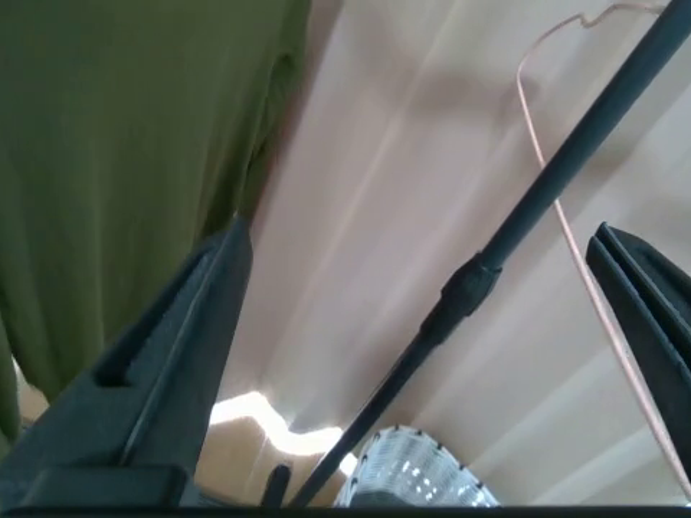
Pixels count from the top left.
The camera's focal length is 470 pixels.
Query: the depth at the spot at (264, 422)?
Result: 105.0 cm
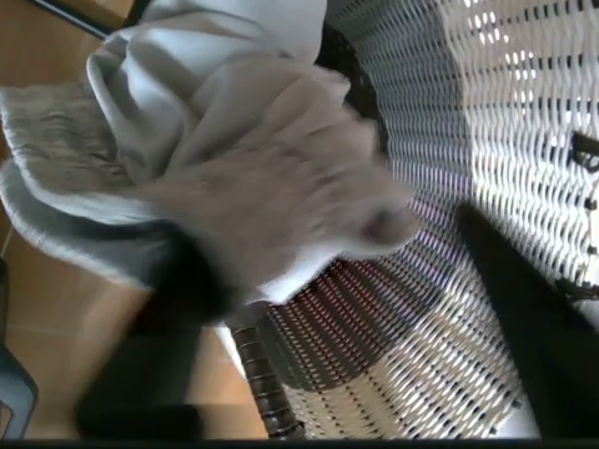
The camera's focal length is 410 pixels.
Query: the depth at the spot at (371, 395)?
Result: 49.3 cm
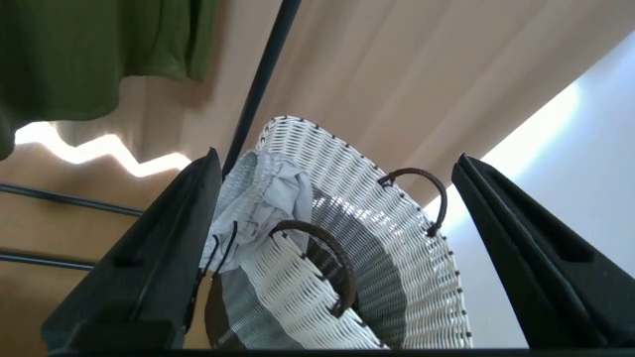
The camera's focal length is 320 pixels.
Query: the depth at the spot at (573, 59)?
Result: 79.1 cm
